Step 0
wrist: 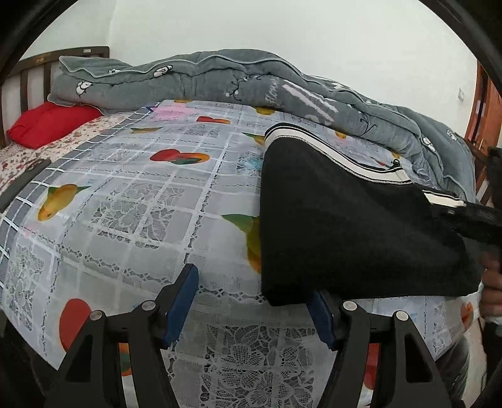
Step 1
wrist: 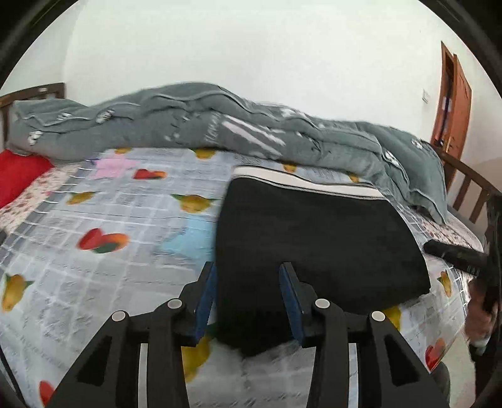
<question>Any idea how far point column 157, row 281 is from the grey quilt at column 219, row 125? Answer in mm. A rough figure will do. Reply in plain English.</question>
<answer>Measured in 3D, the distance from point column 157, row 281 to the grey quilt at column 219, row 125 is 421 millimetres.</answer>
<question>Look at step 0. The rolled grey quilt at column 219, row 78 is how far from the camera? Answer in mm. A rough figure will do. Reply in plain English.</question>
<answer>The rolled grey quilt at column 219, row 78 sits 475 millimetres from the camera.</answer>
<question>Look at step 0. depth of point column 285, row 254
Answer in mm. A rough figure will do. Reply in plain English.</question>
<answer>The camera's distance to point column 285, row 254 comes out to 118 millimetres.</answer>
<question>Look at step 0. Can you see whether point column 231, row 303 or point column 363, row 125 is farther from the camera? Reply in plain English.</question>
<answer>From the camera's viewpoint, the farther of point column 231, row 303 and point column 363, row 125 is point column 363, row 125.</answer>
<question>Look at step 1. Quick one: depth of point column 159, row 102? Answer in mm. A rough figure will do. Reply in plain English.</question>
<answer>Point column 159, row 102 lies at roughly 457 millimetres from the camera.</answer>
